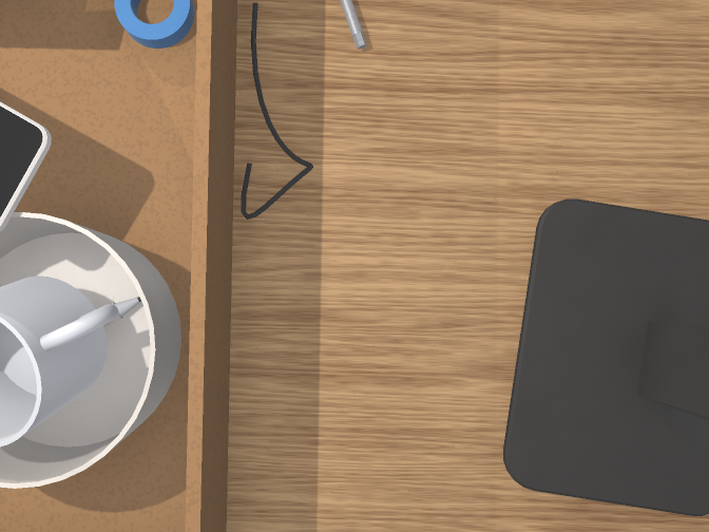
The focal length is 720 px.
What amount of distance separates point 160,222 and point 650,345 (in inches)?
14.72

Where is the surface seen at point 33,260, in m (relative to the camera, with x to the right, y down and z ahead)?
(-0.240, -0.004, 0.526)

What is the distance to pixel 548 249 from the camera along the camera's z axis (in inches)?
21.29

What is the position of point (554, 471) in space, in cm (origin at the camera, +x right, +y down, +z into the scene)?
(14.8, 15.2, 53.5)

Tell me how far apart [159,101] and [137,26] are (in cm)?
5.5

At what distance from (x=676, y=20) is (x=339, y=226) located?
306 millimetres

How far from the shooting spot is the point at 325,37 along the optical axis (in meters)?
0.549

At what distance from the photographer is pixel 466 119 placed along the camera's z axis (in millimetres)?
552

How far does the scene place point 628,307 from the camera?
1.778ft

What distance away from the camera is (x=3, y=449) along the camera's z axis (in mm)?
487

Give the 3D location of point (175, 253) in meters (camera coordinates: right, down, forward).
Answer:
(-0.135, -0.009, 0.535)

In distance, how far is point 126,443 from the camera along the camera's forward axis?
529 millimetres

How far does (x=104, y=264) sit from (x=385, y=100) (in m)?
0.246

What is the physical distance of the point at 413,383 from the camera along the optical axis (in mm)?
543

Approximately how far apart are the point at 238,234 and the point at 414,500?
0.240m

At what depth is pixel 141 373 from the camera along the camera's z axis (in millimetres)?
527

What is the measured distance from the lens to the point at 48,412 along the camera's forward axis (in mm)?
437
